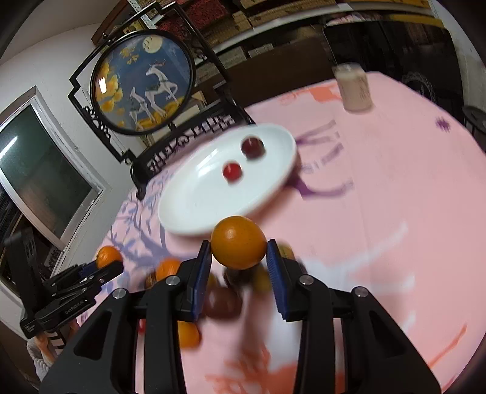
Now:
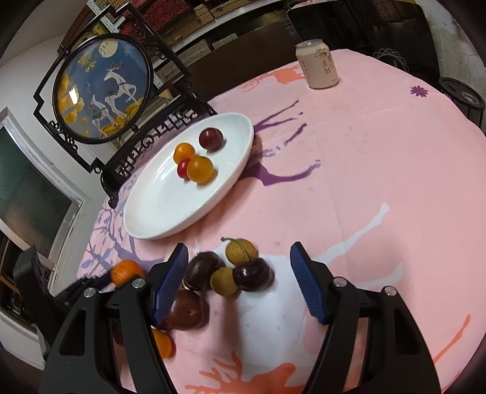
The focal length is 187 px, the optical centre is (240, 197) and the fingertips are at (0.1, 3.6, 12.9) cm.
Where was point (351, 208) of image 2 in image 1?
[376, 225]
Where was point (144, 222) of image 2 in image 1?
[179, 217]
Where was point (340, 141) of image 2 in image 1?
[371, 164]
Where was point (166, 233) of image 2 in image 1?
[204, 230]
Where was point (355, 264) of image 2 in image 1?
[376, 271]
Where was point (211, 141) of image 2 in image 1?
[252, 149]
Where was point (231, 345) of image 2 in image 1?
[260, 337]
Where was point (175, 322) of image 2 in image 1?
[210, 313]
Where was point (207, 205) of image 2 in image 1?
[247, 209]
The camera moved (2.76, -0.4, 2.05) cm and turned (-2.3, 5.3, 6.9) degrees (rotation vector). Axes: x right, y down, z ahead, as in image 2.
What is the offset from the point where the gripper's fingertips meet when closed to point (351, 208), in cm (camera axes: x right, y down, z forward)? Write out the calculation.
Match in image 1: (376, 225)
Lens distortion: too large to triangulate
Estimated depth ≈ 13.6 cm
Right of the camera ≈ 9.3 cm
Down from the camera ≈ 0.9 cm
Offset = (right, down, depth) − fingertips = (9.3, 0.9, 13.6) − (0.1, 3.6, 12.9) = (9.2, -2.7, 0.7) cm
Between the fingers? no
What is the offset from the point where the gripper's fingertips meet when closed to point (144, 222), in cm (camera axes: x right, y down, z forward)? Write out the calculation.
Match in image 1: (179, 217)
Lens distortion: too large to triangulate
Estimated depth ≈ 26.8 cm
Right of the camera ≈ -15.3 cm
Down from the camera ≈ 4.0 cm
Offset = (right, down, depth) − fingertips = (-15.3, 4.0, 26.8) − (0.1, 3.6, 12.9) = (-15.4, 0.4, 13.9) cm
Between the fingers? no
